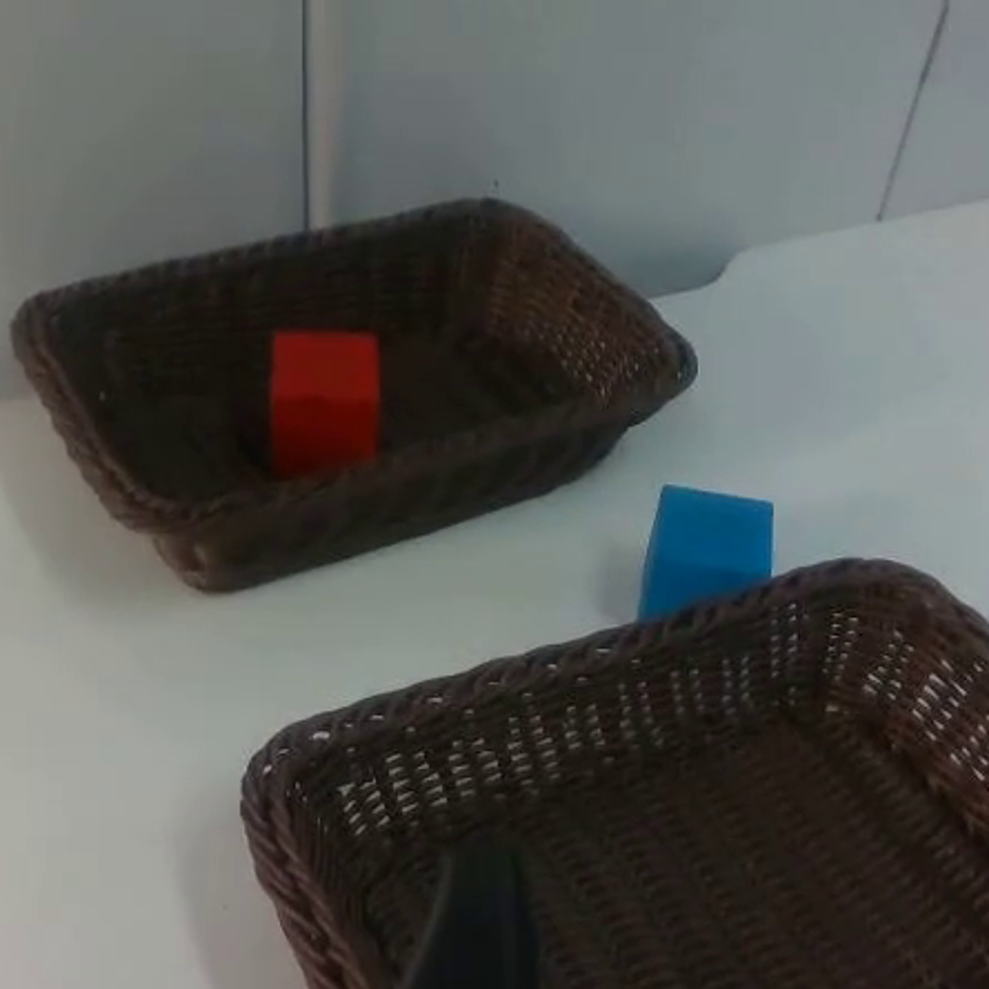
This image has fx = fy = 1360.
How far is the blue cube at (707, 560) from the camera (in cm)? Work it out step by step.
Real size ≈ 5.1 cm
Edges: (647, 550), (770, 571)
Apparent size = √((770 − 647)² + (571 − 550)²) = 125 px
Distance from the camera = focal length × real size / apparent size = 1360 × 5.1 / 125 = 55.5 cm
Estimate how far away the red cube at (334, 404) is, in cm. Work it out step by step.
Real size ≈ 4.8 cm
Edges: (272, 404), (378, 404)
Apparent size = 378 − 272 = 106 px
Distance from the camera = focal length × real size / apparent size = 1360 × 4.8 / 106 = 61.6 cm
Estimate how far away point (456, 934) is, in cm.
9.7
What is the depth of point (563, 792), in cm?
52.1
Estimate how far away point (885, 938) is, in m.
0.483
